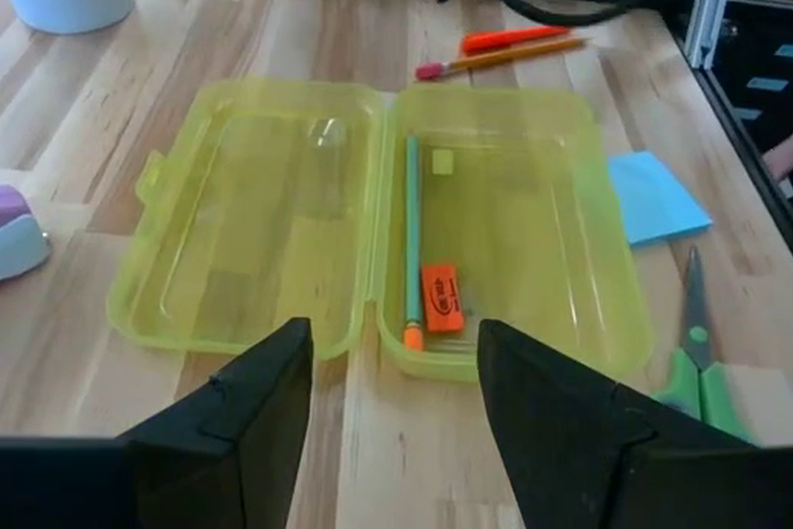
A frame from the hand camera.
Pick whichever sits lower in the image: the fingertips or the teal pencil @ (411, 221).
the fingertips
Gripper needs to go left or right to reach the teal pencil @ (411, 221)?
right
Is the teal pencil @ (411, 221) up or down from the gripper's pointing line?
down
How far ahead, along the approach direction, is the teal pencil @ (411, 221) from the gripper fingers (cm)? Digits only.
22.0
